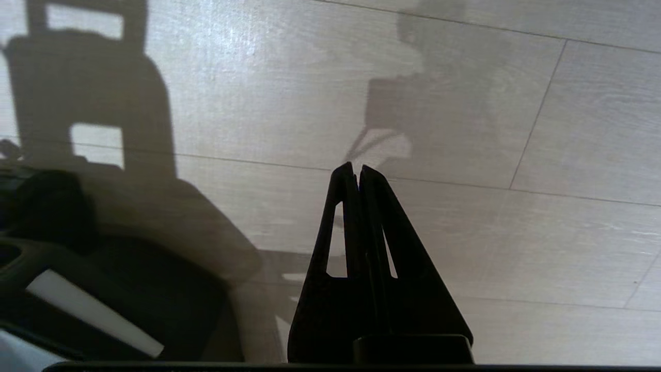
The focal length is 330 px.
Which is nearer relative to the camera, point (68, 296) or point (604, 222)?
point (68, 296)

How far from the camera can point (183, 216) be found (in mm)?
457

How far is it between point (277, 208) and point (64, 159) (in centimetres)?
27.7

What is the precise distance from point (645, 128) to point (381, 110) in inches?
13.80

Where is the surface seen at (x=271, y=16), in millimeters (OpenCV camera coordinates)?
(-65, -186, 358)

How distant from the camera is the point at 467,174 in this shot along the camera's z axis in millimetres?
444

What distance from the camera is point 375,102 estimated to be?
40.0 centimetres

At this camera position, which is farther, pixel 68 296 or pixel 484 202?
pixel 484 202

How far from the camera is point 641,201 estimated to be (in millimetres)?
467

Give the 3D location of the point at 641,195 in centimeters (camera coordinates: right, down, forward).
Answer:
(44.0, 1.1, 46.3)

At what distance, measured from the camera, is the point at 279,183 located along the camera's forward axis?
44.0 cm

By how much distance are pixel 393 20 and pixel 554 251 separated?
0.410m

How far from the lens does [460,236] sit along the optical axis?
0.483 m

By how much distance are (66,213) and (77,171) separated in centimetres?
5.7

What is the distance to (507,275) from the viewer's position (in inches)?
20.12

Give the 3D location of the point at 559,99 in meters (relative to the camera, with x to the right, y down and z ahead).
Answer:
(0.283, -0.110, 0.407)

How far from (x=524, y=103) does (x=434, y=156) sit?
12.7 cm

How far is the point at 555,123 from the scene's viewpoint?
16.50 inches

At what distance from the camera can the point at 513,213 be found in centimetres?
46.9

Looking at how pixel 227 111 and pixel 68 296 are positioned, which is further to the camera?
pixel 227 111

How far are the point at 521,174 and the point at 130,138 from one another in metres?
0.512
